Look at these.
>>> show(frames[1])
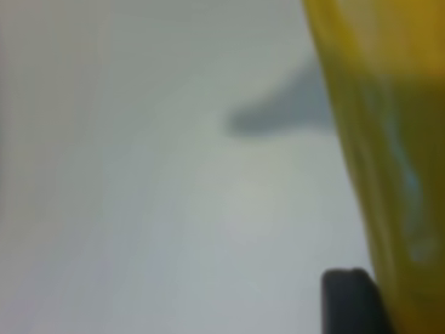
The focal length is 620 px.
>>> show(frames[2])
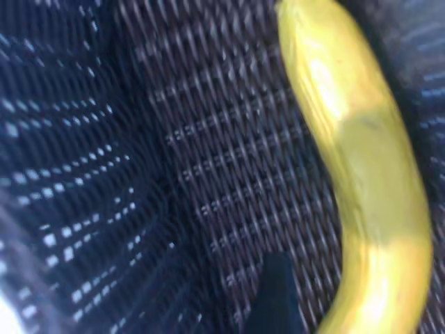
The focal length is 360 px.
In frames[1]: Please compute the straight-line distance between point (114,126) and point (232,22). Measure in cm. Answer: 6.7cm
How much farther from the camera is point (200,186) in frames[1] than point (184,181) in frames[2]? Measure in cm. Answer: 4.1cm
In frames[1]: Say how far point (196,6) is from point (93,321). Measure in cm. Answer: 15.2cm
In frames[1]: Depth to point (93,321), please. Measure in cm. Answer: 29.2cm
